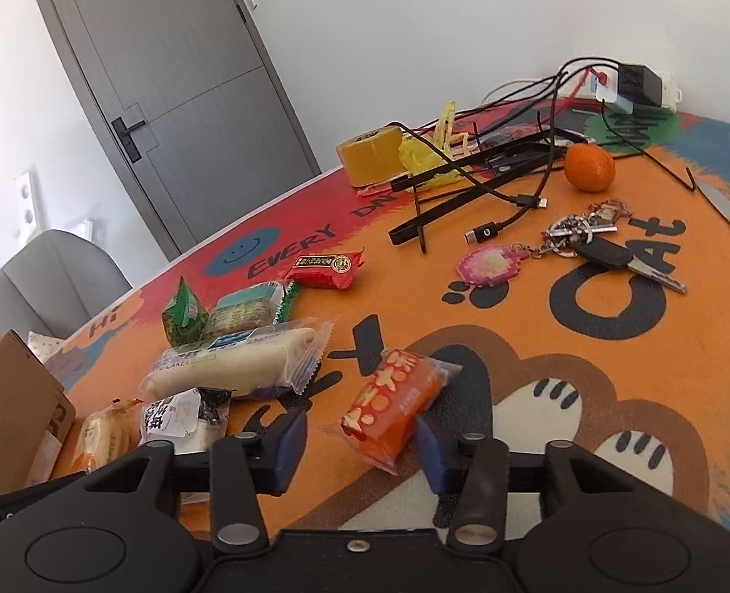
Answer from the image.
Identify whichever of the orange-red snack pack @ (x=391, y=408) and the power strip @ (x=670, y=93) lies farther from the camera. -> The power strip.
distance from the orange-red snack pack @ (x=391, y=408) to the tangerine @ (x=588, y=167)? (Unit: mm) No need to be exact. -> Approx. 247 millimeters.
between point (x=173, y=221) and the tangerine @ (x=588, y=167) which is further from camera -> Point (x=173, y=221).
